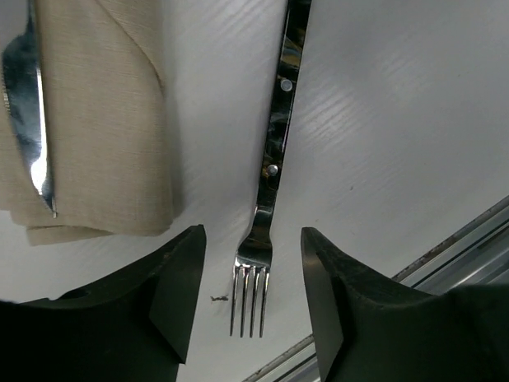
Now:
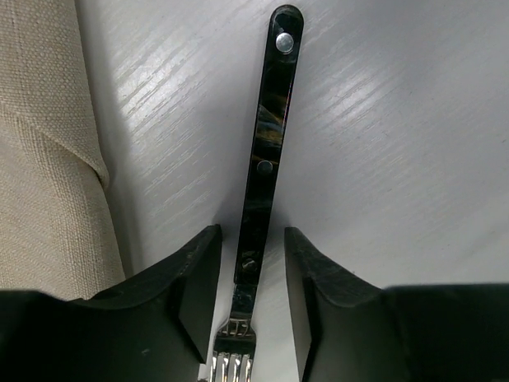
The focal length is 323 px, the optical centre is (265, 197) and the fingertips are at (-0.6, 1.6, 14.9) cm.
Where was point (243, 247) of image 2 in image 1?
[267, 154]
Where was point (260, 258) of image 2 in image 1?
[281, 166]
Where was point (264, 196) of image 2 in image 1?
[284, 110]
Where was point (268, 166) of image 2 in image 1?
[288, 84]
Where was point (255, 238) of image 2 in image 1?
[277, 147]
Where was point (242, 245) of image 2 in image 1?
[266, 152]
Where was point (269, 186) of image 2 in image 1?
[290, 101]
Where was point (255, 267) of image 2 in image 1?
[277, 172]
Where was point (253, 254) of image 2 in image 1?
[275, 162]
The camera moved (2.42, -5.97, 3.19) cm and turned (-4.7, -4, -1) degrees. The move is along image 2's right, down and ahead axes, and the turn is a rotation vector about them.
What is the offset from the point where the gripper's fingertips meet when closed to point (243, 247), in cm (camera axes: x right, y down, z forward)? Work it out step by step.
In image 1: (267, 154)
Lens distortion: small
With the camera's turn undone = (267, 154) rotated by (4.7, 4, 1) degrees = (291, 127)
Parallax in y = 127 - 247 = -120 px
Pixels from centre = 127 - 197 = -70 px
Depth = (focal length * move down - pixels from centre * move ahead) / parallax = (323 * (-5.97) - (-70) * 3.19) / (-120) = (-1928.31 - (-223.3)) / (-120) = -1705.01 / (-120) = 14.2 cm
Right of the camera = (x - centre x) * depth / focal length = (243 - 265) * 14.2 / 323 = -1.0 cm
Down from the camera = (y - centre y) * depth / focal length = (247 - 197) * 14.2 / 323 = 2.2 cm
Offset = (right, down, depth) - fingertips = (-1.0, 2.2, 14.2) - (-0.6, 1.6, 14.9) = (-0.4, 0.6, -0.7) cm
Between the fingers? yes
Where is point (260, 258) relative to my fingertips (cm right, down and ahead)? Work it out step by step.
In image 1: (281, 166)
Lens distortion: small
With the camera's turn undone = (281, 166) rotated by (4.7, 4, 1) degrees = (305, 139)
Parallax in y = 139 - 258 = -119 px
Pixels from centre = 139 - 197 = -58 px
Depth = (focal length * move down - pixels from centre * move ahead) / parallax = (323 * (-5.97) - (-58) * 3.19) / (-119) = (-1928.31 - (-185.02)) / (-119) = -1743.29 / (-119) = 14.6 cm
Right of the camera = (x - centre x) * depth / focal length = (260 - 265) * 14.6 / 323 = -0.2 cm
Down from the camera = (y - centre y) * depth / focal length = (258 - 197) * 14.6 / 323 = 2.8 cm
Offset = (right, down, depth) - fingertips = (-0.2, 2.8, 14.6) - (-0.6, 1.6, 14.9) = (0.4, 1.2, -0.3) cm
Between the fingers? yes
